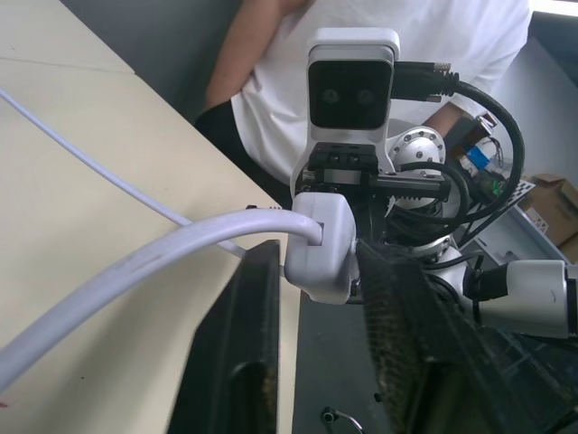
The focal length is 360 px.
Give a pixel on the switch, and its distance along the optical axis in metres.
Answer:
[323, 245], 0.098 metres

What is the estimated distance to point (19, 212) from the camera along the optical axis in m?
0.227

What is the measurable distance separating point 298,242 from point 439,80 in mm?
130

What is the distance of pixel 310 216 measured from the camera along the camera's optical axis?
0.336ft

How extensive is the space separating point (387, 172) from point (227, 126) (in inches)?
23.35

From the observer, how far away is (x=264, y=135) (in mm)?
749

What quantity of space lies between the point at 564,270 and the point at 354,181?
215 mm

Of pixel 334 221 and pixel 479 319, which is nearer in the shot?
pixel 334 221

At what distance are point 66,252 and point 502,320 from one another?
341 mm

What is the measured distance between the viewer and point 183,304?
271mm

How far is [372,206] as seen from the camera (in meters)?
0.189

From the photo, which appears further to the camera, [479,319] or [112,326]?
[479,319]

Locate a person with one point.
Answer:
(302, 86)

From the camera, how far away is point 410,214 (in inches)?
11.32

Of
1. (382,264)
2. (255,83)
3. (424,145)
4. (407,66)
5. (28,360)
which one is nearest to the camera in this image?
(28,360)

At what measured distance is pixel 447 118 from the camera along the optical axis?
29.73 inches

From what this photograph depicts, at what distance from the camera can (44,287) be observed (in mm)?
206

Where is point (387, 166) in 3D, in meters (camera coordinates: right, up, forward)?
(0.060, 0.031, 0.216)

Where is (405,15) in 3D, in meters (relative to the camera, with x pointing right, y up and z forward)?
(0.215, 0.375, 0.652)
